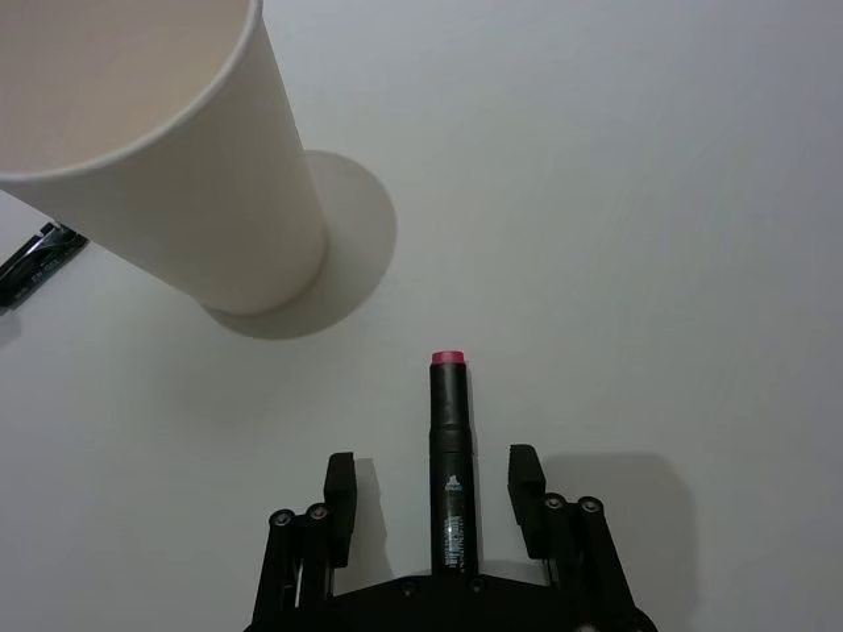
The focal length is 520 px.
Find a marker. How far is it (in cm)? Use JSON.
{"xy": [448, 402], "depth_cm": 19.2}
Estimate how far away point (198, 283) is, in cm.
17.9
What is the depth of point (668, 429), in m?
0.197
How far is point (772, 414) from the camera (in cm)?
19.5
